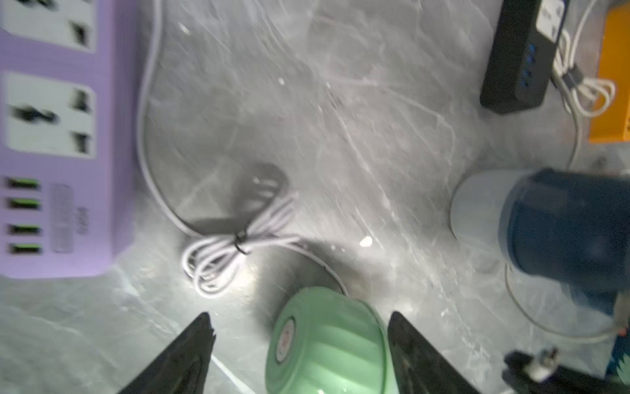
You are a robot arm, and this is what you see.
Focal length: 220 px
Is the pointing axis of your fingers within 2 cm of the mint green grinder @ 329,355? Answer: no
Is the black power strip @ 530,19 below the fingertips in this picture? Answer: no
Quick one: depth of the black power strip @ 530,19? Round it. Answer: ~20 cm
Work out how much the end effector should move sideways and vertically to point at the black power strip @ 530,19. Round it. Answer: right by 21 cm, then up by 13 cm
